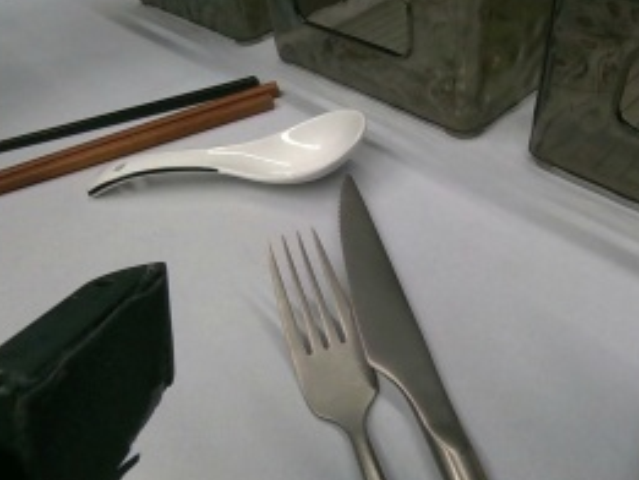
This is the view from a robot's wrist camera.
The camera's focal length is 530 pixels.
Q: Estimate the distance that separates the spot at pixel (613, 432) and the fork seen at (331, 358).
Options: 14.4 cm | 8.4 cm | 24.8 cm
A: 8.4 cm
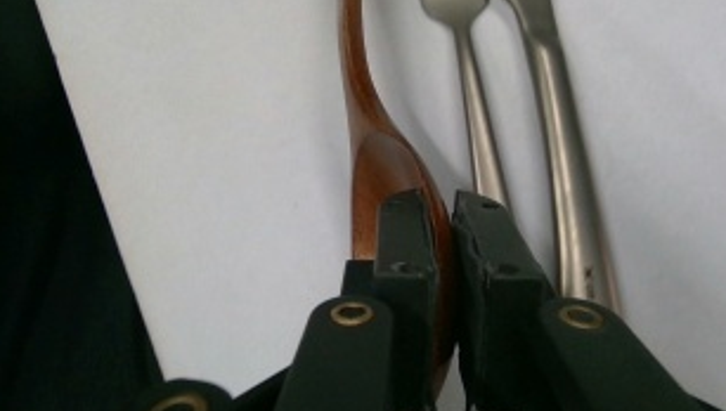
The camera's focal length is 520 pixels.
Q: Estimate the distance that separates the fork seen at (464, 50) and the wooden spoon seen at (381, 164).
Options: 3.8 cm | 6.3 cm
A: 6.3 cm
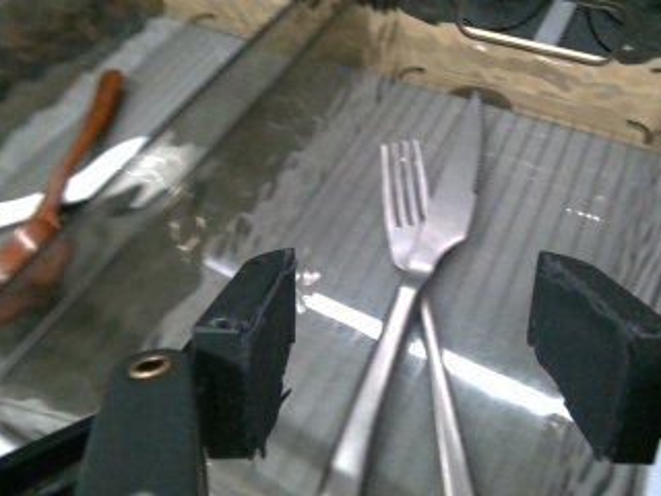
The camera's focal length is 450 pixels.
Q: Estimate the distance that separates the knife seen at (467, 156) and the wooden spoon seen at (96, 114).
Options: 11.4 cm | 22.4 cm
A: 22.4 cm
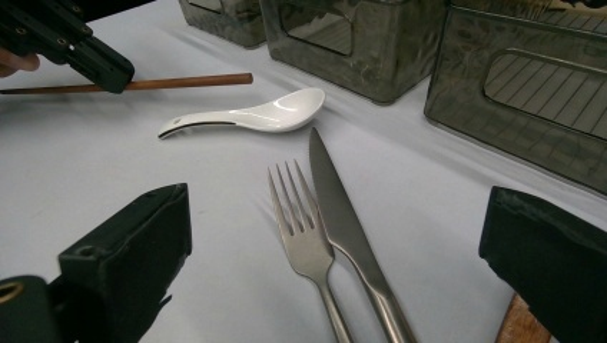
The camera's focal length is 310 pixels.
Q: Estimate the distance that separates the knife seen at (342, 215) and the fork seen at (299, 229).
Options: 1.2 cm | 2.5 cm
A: 2.5 cm
